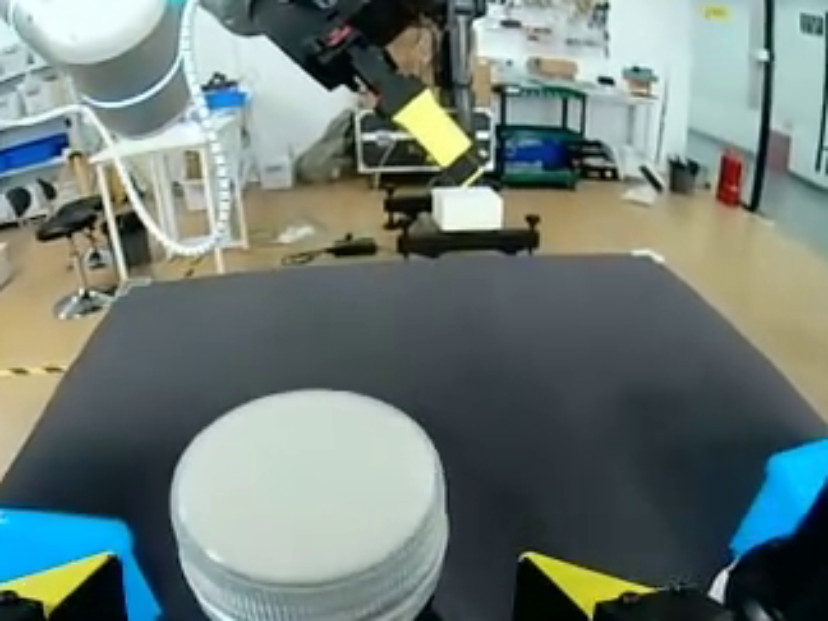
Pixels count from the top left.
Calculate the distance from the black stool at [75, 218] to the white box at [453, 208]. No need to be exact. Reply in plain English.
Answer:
It comes to 1727 mm.
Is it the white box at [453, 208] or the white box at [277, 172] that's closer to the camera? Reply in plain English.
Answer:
The white box at [453, 208], it seems.
